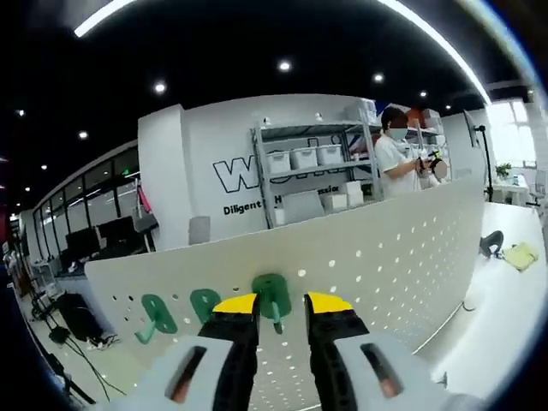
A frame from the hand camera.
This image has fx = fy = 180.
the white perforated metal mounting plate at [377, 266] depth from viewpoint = 14.8 cm
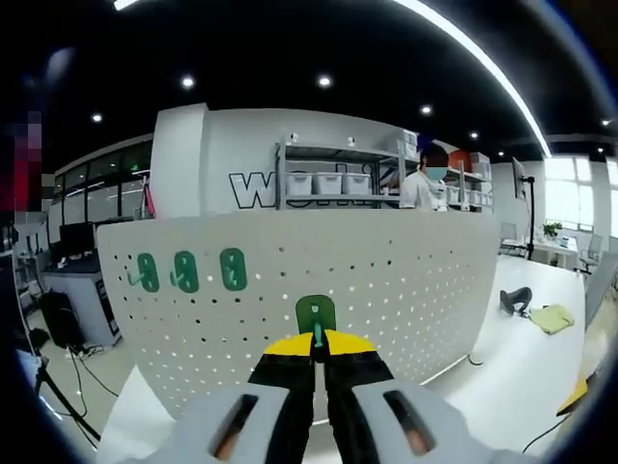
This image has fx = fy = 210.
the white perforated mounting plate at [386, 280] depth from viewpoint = 24.3 cm
